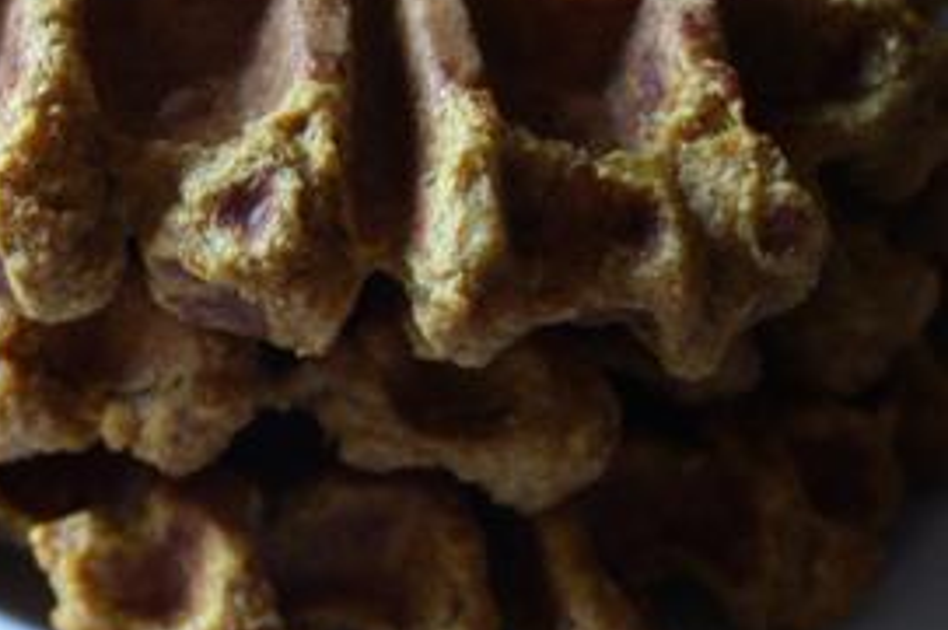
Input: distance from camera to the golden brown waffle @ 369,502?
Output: Roughly 558 mm.
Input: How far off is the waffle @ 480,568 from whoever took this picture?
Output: I'd say 553 mm.
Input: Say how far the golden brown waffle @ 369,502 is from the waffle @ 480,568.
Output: Roughly 19 mm.
